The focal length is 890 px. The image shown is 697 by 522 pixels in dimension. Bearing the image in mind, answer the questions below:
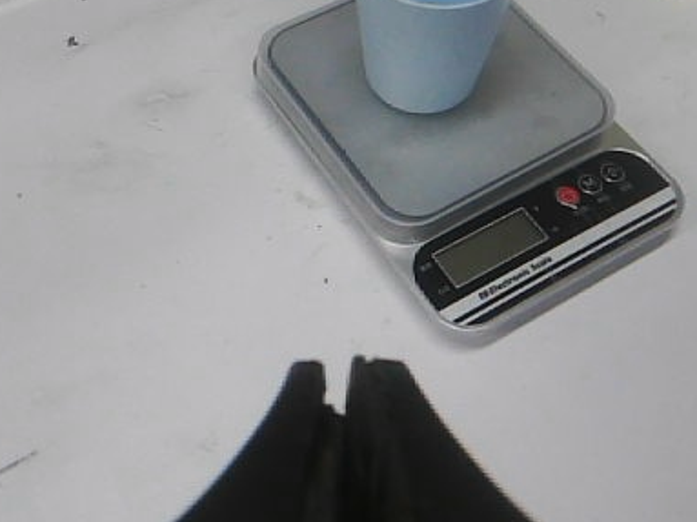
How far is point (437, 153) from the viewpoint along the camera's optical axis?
42.8 centimetres

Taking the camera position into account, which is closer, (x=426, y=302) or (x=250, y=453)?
(x=250, y=453)

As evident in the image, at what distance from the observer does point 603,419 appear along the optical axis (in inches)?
15.65

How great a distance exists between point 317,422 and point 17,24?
481 mm

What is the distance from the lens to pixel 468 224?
423 mm

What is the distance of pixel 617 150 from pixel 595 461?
0.16m

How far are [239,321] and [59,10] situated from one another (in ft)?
0.78

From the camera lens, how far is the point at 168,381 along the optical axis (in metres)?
0.40

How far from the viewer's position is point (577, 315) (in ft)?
1.39

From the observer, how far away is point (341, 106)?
441 millimetres

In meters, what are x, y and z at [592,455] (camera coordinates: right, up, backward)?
(0.105, -0.083, -0.388)

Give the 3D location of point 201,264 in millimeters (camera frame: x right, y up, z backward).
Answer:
(-72, -2, -434)

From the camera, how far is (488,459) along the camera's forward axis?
0.39 m

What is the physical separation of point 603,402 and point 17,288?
276 mm

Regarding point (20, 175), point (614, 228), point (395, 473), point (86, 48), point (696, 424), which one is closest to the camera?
point (395, 473)

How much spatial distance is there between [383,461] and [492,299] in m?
0.32

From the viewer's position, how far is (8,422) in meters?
0.39

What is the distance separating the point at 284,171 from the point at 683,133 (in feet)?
0.72

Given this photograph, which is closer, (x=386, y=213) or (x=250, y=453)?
(x=250, y=453)

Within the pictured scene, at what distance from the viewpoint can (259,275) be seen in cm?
43.2

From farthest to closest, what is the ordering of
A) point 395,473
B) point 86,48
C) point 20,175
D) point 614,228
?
point 86,48 > point 20,175 > point 614,228 > point 395,473

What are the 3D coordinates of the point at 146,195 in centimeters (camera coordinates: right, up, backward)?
(-10.3, 3.4, -45.6)

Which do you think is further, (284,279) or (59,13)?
(59,13)
